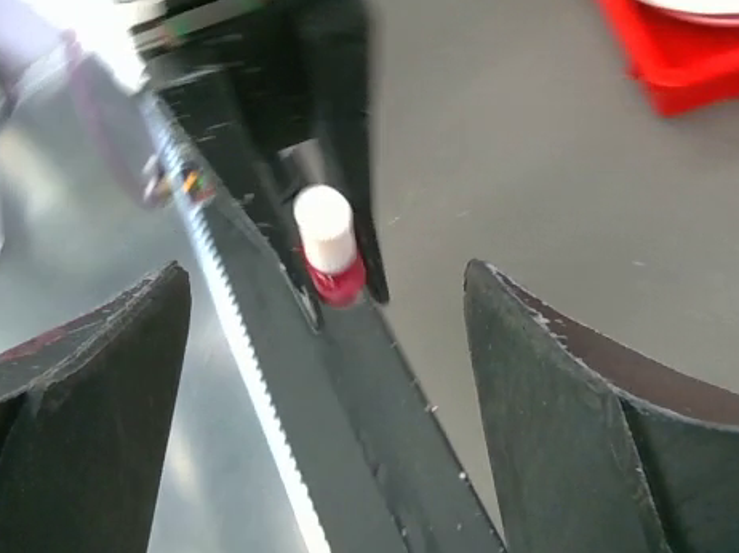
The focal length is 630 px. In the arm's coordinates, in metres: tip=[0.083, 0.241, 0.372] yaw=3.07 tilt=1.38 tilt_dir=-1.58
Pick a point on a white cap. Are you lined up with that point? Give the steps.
White cap: at (323, 218)
Where the gripper would land if lowered straight down: (494, 438)
Gap right in the image ≈ -0.008 m
Gap up in the image ≈ 0.023 m
Image right, in the arm's axes = (cos(yaw), sin(yaw)) = (cos(3.07), sin(3.07)) = (-0.997, 0.072)
Image up, in the arm's axes = (-sin(yaw), cos(yaw)) = (-0.072, -0.997)
Move = gap right × image right + gap up × image up = -0.008 × (-0.997, 0.072) + 0.023 × (-0.072, -0.997) = (0.006, -0.024) m
New position = tip + move = (0.083, 0.241) + (0.006, -0.024) = (0.089, 0.217) m
Distance to move = √(0.006² + (-0.024)²) = 0.025 m
Lined up (within 0.02 m)? 0.025 ≥ 0.02, so no
